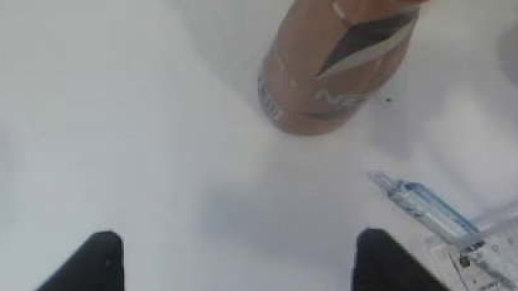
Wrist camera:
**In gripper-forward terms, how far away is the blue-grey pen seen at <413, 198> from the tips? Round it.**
20 cm

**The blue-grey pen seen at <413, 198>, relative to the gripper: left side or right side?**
right

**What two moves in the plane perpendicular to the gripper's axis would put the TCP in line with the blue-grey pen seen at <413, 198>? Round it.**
right by 10 cm and down by 9 cm

